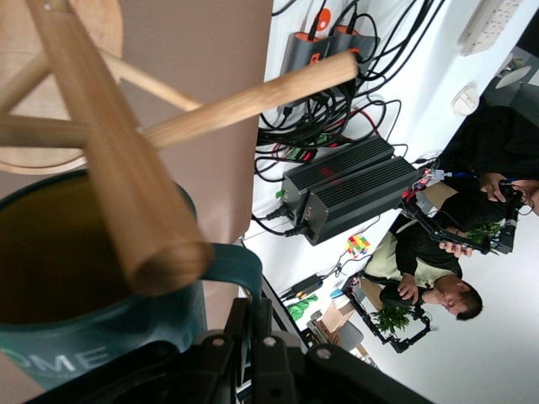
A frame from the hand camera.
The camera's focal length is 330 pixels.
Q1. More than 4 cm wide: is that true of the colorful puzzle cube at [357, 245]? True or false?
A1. true

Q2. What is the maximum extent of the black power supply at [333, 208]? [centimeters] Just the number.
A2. 26.0

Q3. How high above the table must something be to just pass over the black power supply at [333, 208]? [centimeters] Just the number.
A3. 12.1

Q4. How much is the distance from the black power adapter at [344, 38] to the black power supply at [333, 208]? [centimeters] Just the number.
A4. 27.0

